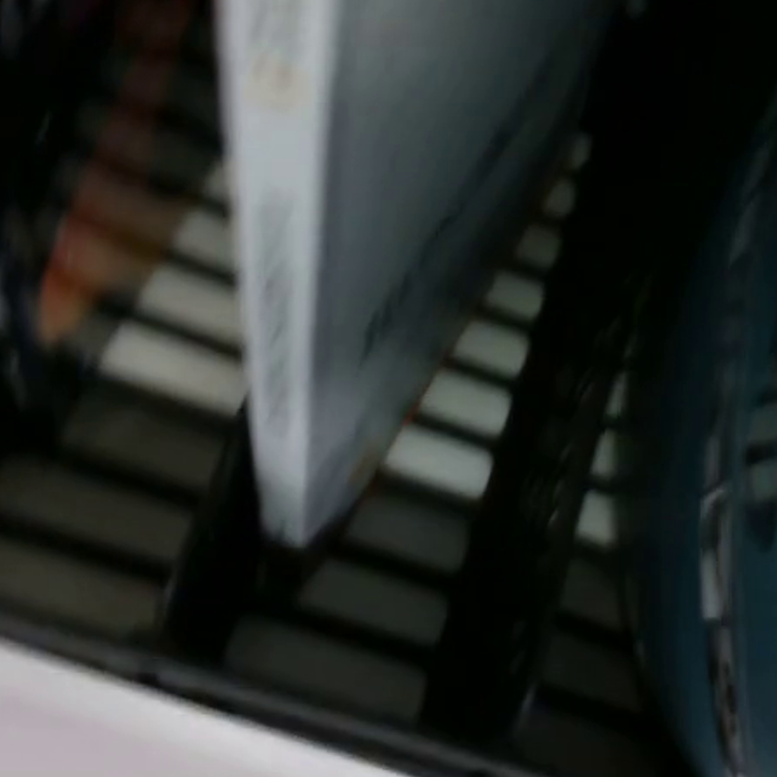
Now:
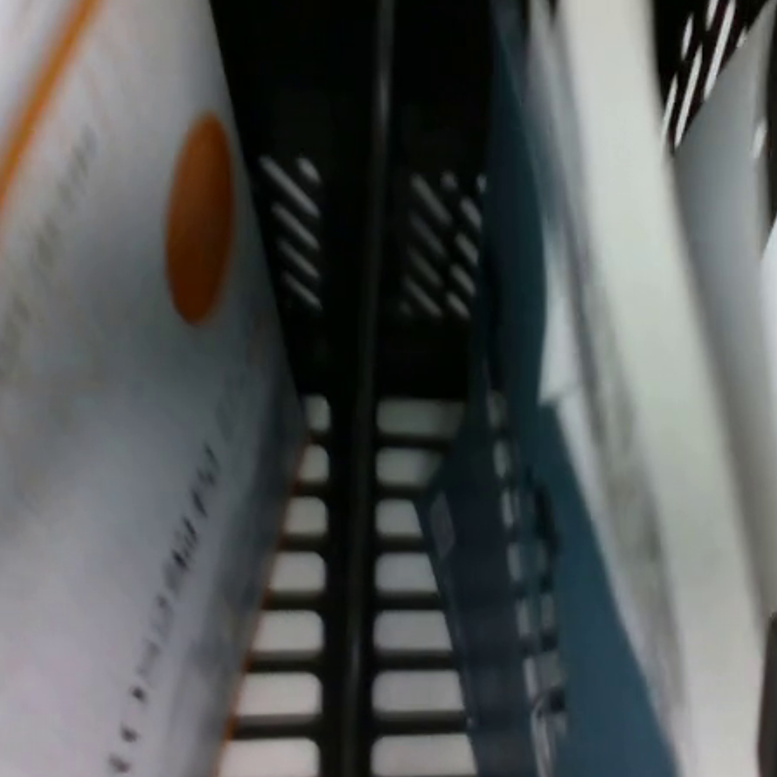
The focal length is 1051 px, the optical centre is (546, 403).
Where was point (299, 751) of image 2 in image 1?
[468, 472]
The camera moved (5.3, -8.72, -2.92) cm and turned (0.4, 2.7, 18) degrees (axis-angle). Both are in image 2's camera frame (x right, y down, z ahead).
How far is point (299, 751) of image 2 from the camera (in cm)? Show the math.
In image 1: (468, 472)
Lens distortion: small
Corrected for the turn = (468, 472) rotated by (-0.4, -2.7, -18) degrees = (445, 508)
Shift in y = 508 - 751 = -243 px
Pixels from centre = 508 - 403 = 105 px
Depth = (focal length * move down - pixels from centre * move ahead) / shift = (1051 * (-8.72) - 105 * (-2.92)) / (-243) = (-9164.72 - (-306.6)) / (-243) = -8858.12 / (-243) = 36.5 cm
